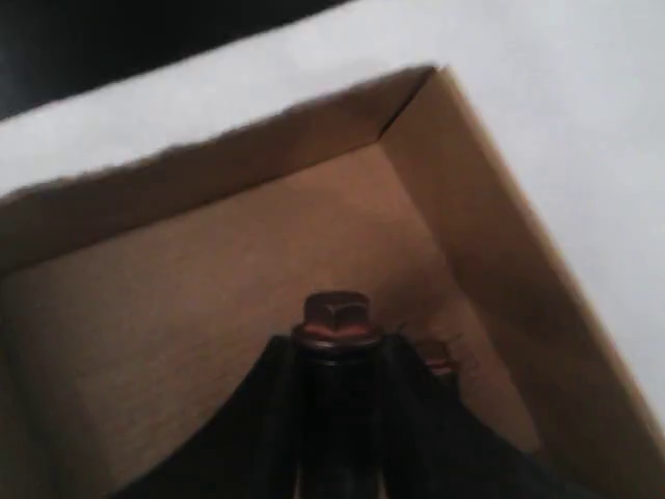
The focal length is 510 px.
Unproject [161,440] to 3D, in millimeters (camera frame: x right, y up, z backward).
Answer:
(-47, -59, -142)

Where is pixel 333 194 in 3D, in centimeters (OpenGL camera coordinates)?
(0.0, 1.1, -16.9)

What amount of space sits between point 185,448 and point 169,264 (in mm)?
87

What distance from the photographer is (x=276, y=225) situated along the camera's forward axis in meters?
0.16

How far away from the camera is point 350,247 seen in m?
0.17

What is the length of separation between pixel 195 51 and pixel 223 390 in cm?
10.7

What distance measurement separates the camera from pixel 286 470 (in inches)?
3.57

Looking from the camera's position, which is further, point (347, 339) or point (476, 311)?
point (476, 311)

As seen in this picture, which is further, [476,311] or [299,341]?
[476,311]

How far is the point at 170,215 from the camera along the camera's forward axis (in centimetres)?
15.5

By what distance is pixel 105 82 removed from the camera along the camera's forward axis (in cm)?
15.9

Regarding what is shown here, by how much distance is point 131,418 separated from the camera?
14.2cm

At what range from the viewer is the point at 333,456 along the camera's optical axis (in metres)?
0.10

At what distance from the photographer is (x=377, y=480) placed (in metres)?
0.10

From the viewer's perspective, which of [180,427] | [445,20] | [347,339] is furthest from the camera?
[445,20]

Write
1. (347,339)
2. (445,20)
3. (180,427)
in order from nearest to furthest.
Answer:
(347,339), (180,427), (445,20)

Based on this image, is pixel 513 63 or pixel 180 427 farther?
pixel 513 63

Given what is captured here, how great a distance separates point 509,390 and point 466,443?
0.10 meters

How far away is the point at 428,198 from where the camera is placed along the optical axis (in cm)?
16.7

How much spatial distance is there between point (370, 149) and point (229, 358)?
82 millimetres

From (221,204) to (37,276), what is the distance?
54mm

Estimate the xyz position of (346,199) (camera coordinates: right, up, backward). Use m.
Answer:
(0.004, 0.009, -0.170)
